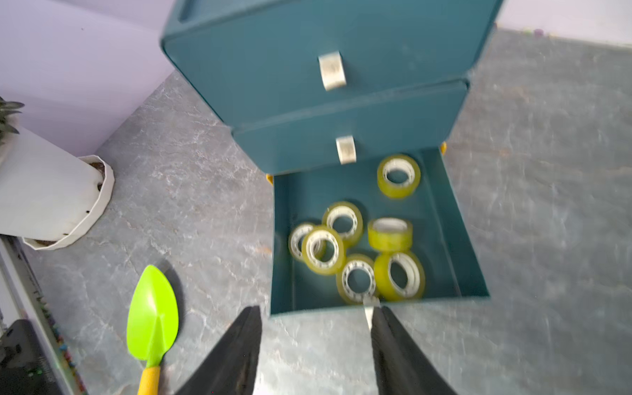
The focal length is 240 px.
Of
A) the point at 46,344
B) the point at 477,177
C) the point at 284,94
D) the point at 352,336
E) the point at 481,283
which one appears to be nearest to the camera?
the point at 284,94

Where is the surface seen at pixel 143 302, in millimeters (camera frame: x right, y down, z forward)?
(-220, 123, 304)

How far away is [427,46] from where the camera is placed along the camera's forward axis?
13.9 centimetres

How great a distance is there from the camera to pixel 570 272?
232 millimetres

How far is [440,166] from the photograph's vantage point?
242mm

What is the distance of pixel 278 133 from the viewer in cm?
19.7

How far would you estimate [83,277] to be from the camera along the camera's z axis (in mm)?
355

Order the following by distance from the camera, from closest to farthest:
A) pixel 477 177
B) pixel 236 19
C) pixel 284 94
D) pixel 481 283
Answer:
pixel 236 19 < pixel 284 94 < pixel 481 283 < pixel 477 177

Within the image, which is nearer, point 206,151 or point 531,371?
point 531,371

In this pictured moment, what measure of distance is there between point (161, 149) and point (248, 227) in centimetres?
24.0

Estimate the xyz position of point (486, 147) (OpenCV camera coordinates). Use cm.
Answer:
(21.3, -5.9, 29.6)

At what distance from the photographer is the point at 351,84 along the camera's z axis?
0.523ft

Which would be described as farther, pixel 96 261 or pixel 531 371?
pixel 96 261

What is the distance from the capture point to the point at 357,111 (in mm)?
181

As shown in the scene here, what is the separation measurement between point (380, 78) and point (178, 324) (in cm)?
33.4

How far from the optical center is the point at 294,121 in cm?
18.5

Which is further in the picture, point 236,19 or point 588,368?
point 588,368

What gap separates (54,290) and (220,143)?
0.32 meters

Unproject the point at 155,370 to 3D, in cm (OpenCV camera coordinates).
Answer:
(-18.0, 18.0, 27.1)

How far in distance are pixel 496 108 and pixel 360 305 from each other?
29.4cm

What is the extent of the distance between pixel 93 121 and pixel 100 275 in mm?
306

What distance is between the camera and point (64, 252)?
15.01 inches

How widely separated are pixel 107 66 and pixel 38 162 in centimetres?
23.3
